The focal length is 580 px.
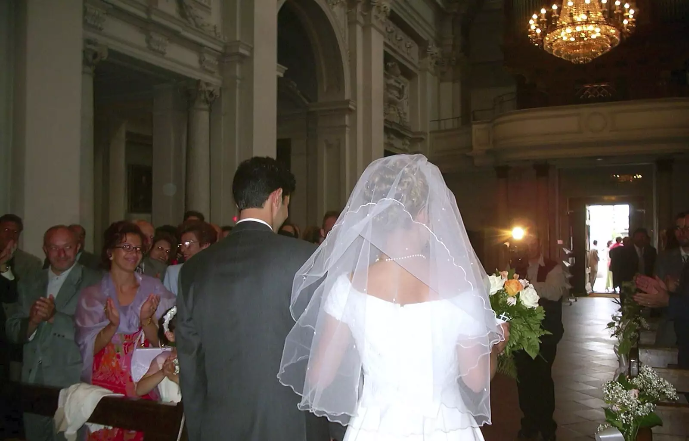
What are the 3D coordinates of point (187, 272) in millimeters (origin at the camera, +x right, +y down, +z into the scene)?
(-612, 205, 2275)

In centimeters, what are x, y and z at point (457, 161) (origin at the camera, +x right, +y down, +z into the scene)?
(322, -170, 1666)

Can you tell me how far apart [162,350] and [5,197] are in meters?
3.01

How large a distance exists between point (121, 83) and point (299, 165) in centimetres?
483

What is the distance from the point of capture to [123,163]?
11492mm

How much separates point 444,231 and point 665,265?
14.2 feet

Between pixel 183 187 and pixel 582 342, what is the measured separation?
21.5 ft

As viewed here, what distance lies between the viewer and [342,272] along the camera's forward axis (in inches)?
80.5

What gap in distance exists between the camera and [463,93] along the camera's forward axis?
18.6 meters

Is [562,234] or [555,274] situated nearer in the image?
[555,274]

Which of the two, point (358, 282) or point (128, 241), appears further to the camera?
point (128, 241)

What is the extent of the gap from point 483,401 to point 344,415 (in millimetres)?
503

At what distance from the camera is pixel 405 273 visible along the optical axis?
6.36ft

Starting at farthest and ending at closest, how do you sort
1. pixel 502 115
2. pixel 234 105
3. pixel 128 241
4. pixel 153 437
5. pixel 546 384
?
pixel 502 115
pixel 234 105
pixel 546 384
pixel 128 241
pixel 153 437

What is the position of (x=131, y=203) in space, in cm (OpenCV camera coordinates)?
(-438, -34, 1199)

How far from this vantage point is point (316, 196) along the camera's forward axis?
1231 cm

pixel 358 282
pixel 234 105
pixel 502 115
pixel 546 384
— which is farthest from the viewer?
pixel 502 115

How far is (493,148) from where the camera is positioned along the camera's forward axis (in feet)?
50.4

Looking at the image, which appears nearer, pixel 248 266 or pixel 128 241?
pixel 248 266

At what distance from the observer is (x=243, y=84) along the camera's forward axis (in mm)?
8523

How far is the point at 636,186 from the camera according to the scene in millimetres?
17516

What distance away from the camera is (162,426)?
266cm

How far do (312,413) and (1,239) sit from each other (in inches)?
118
